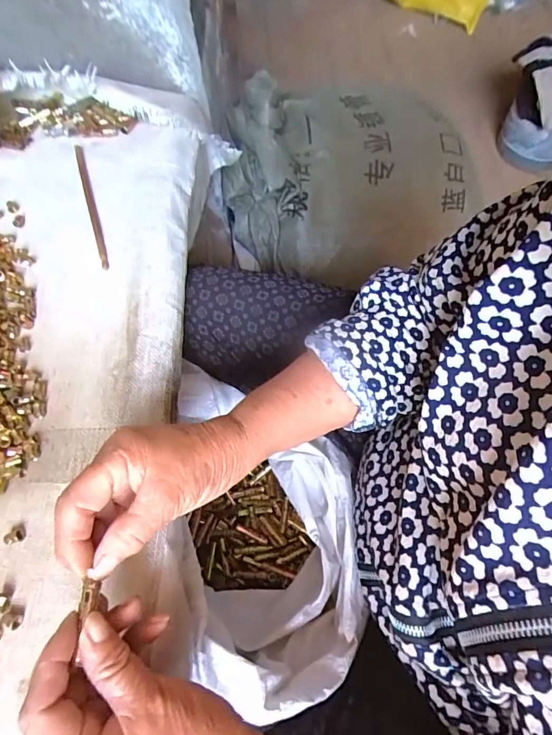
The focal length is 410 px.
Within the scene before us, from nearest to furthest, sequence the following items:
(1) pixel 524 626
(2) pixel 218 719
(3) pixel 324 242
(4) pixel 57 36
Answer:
(1) pixel 524 626 < (2) pixel 218 719 < (4) pixel 57 36 < (3) pixel 324 242

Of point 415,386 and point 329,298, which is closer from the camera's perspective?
point 415,386

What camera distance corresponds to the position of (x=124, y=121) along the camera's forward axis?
1.538 ft

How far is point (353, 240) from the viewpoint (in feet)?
2.374

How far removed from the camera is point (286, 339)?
15.73 inches

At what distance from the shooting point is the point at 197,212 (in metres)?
0.501

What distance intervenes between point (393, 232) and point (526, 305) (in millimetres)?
578

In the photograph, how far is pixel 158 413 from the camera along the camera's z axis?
345 millimetres

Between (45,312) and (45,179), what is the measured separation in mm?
173

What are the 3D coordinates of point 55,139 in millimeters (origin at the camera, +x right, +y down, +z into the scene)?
(-253, -262, 473)

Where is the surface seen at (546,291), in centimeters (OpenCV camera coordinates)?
(13.4, -3.7, 20.3)

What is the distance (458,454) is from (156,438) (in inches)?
6.95

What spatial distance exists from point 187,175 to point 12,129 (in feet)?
0.725

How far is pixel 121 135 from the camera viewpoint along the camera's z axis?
0.471 metres

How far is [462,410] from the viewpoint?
0.242m

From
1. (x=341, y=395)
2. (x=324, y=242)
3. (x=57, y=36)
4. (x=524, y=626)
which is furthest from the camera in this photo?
(x=324, y=242)

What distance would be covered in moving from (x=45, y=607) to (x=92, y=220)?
0.345 metres

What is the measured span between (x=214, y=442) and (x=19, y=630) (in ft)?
0.621

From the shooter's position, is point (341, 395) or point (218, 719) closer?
point (218, 719)

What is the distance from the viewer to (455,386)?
0.814ft

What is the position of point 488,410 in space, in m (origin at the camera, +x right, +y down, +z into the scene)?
(0.117, 0.024, 0.227)

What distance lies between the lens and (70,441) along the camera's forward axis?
13.15 inches
